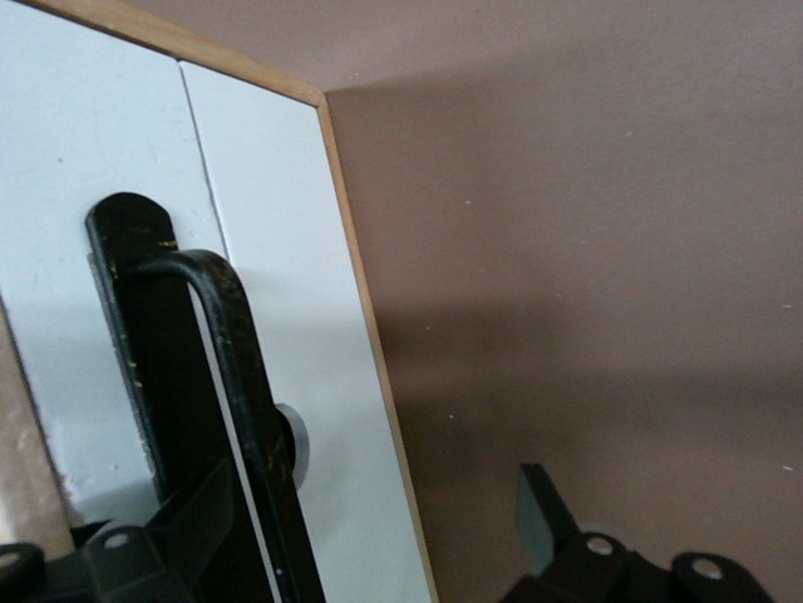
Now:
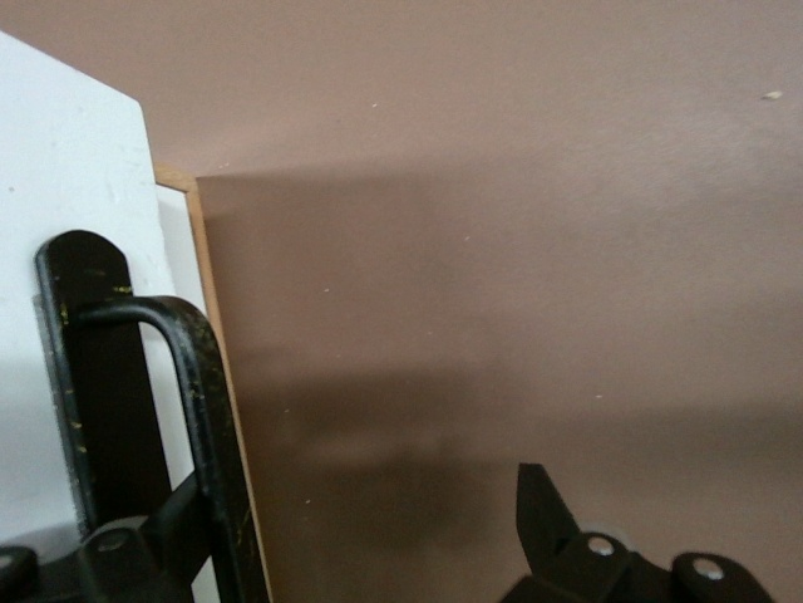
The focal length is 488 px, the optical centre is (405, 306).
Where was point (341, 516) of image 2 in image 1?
[482, 435]
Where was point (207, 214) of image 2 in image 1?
[338, 130]
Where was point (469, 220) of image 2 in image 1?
[633, 117]
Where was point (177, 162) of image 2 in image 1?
[307, 75]
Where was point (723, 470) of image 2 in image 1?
out of view
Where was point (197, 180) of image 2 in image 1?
[325, 94]
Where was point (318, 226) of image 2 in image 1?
[456, 136]
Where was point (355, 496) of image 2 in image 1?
[496, 416]
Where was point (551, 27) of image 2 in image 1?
out of view
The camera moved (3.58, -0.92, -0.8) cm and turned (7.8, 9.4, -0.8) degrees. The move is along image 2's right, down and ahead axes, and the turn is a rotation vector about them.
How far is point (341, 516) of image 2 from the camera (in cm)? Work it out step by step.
Match in image 1: (482, 435)
Lens distortion: small
Without the rotation = (482, 435) rotated by (-7.8, -9.4, 0.8) degrees = (401, 508)
Parallax in x = 401 - 341 = 60 px
Pixels from centre = 401 - 405 = -4 px
Depth = (focal length * move right - pixels from centre * move ahead) / parallax = (488 * 3.58 - (-4) * (-0.8)) / 60 = (1747.04 - 3.2) / 60 = 1743.84 / 60 = 29.1 cm
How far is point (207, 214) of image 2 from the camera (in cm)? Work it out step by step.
Match in image 1: (338, 130)
Lens distortion: small
Without the rotation = (338, 130) rotated by (-7.8, -9.4, 0.8) degrees = (260, 196)
Parallax in x = 260 - 207 = 53 px
Pixels from centre = 260 - 405 = -145 px
Depth = (focal length * move right - pixels from centre * move ahead) / parallax = (488 * 3.58 - (-145) * (-0.8)) / 53 = (1747.04 - 116) / 53 = 1631.04 / 53 = 30.8 cm
